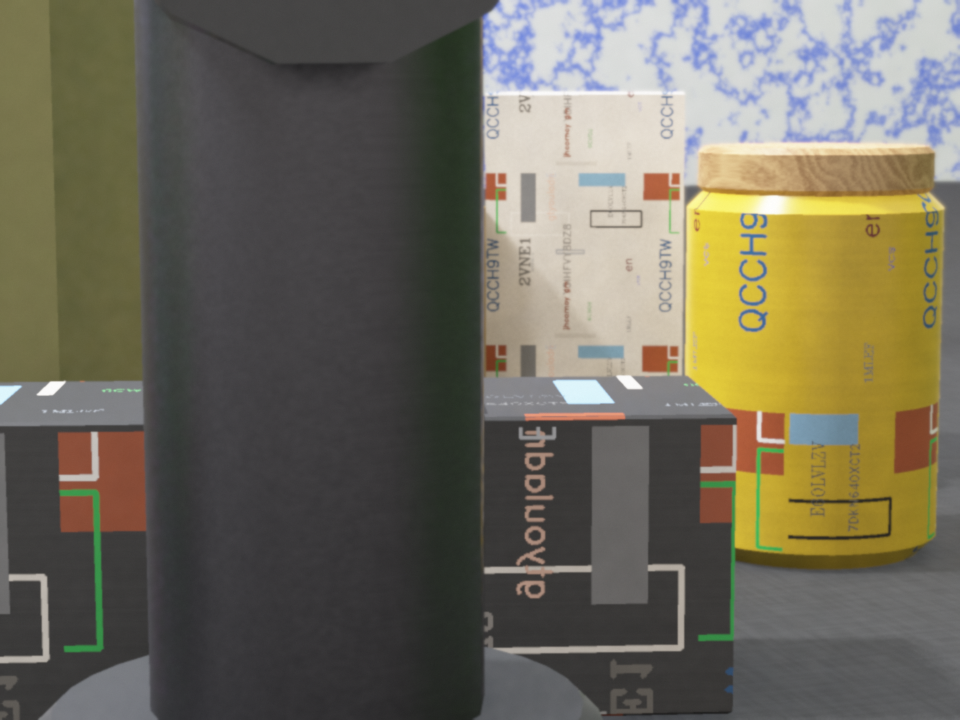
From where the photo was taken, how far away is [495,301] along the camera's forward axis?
2.546ft

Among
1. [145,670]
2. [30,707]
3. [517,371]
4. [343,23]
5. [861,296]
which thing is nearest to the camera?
[343,23]

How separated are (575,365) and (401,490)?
1.388 ft

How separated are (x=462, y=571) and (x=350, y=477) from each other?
32 millimetres

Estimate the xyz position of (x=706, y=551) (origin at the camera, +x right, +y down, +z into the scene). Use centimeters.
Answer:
(5.4, 4.6, 49.2)

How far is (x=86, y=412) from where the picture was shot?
493 mm

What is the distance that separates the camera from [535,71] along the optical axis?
3.308m

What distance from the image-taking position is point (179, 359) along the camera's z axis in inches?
14.14

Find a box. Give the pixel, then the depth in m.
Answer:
(584, 233), 0.771 m

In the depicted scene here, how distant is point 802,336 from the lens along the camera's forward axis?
635 millimetres

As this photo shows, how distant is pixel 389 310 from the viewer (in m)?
0.353

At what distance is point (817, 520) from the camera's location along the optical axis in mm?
641

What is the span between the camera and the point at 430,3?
1.089 ft

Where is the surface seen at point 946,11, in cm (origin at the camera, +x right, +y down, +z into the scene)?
(80.1, -59.8, 351.7)

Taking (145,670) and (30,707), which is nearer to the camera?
(145,670)

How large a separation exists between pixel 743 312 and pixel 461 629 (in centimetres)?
29.1

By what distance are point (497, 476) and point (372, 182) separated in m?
0.152

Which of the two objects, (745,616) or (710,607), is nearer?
(710,607)
